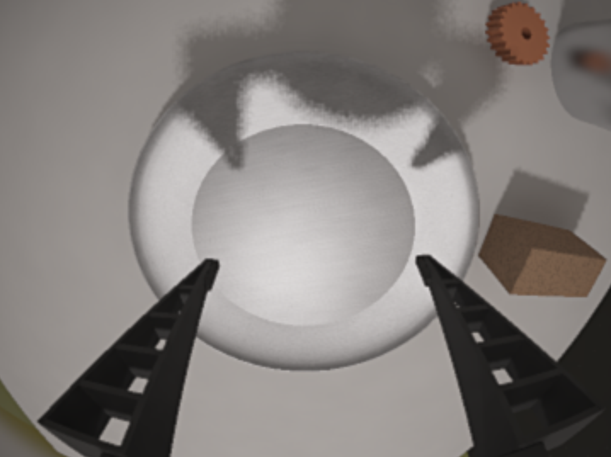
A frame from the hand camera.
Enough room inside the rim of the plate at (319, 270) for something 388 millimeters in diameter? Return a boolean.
False
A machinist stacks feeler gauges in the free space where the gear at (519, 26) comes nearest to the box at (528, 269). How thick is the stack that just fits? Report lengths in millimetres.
93 millimeters.
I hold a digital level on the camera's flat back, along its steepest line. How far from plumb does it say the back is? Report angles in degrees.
64 deg.
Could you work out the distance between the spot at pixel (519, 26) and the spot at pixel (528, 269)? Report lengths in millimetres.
131 millimeters.
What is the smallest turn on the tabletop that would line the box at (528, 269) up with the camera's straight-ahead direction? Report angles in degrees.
83 deg.
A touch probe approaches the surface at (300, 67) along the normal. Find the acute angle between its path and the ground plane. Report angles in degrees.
63 deg.
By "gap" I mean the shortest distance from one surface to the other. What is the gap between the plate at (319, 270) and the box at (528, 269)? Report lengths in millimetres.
14 millimeters.
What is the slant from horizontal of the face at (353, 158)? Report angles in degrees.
0 deg.
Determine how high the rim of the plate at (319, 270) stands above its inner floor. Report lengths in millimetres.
14 millimeters.
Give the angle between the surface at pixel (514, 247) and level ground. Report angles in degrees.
90 deg.
